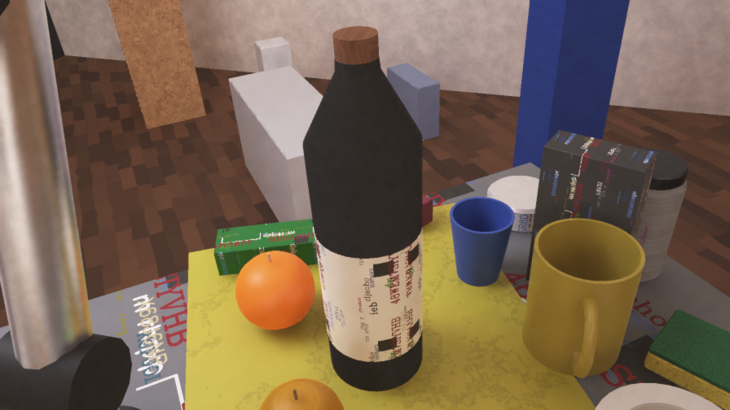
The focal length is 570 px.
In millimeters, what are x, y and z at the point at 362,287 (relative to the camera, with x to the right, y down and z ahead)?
(-2, 64, 446)

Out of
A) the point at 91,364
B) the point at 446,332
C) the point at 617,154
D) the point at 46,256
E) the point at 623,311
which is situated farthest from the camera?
the point at 446,332

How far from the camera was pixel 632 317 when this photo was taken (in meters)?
0.576

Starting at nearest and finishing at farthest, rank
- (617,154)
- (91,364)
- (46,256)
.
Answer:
(46,256) → (91,364) → (617,154)

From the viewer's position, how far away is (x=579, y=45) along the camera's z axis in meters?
1.586

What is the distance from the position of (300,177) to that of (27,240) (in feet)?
4.782

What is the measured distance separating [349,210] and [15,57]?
22.0cm

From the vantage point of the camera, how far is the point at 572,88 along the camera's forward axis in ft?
5.430

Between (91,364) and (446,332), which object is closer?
(91,364)

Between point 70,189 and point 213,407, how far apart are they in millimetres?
247

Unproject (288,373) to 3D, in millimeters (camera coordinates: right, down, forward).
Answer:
(-72, 159, 539)

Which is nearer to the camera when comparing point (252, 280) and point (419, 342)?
point (419, 342)

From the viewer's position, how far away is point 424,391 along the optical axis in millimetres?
513

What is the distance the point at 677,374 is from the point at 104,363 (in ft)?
1.526

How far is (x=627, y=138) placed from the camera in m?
2.559

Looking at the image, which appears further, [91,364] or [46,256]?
[91,364]

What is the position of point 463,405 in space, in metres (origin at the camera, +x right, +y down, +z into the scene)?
(0.085, 0.175, 0.499)

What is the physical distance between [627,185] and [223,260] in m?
0.424

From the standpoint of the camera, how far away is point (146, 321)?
24.03 inches

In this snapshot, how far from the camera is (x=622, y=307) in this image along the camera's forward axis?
476mm

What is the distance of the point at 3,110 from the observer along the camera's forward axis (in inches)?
12.64

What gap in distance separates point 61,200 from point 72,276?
5.1cm

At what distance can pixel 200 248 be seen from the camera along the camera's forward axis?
81.56 inches
